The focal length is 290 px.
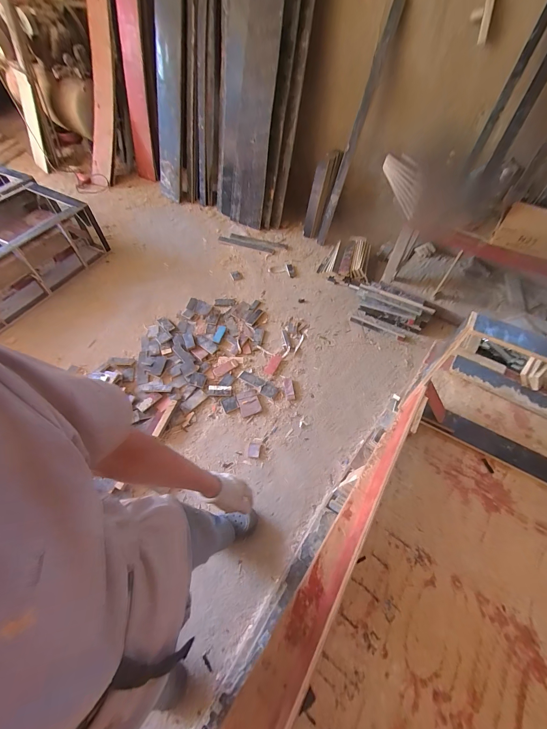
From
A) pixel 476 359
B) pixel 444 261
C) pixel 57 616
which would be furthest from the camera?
pixel 444 261

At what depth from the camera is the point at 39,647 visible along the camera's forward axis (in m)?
0.206

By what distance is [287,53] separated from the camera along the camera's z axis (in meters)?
1.792

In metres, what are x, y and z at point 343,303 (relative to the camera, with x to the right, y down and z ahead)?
(0.516, -0.452, 2.130)

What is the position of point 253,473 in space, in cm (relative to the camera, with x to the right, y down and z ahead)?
(-10.4, 55.6, 147.8)

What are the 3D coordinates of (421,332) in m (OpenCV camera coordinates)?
(1.012, -0.220, 1.980)

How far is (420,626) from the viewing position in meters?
0.655

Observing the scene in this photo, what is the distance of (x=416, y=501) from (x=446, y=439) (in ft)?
0.741

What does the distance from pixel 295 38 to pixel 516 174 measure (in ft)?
4.959

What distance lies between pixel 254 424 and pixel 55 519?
142.1 cm

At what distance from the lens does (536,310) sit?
192.4 centimetres

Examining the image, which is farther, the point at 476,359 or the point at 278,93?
the point at 278,93

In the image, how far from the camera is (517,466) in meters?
0.847

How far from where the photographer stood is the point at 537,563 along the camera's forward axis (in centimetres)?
71.4

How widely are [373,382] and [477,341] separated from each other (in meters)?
0.782

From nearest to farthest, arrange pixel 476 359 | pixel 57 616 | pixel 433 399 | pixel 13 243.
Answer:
pixel 57 616
pixel 433 399
pixel 476 359
pixel 13 243

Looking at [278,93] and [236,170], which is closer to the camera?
[278,93]

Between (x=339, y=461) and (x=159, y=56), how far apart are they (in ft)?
8.788

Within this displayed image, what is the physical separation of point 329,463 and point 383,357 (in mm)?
822

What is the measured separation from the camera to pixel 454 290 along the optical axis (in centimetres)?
201.0

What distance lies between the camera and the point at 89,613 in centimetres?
26.5

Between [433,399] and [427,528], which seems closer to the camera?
[427,528]

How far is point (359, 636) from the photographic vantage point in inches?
25.54
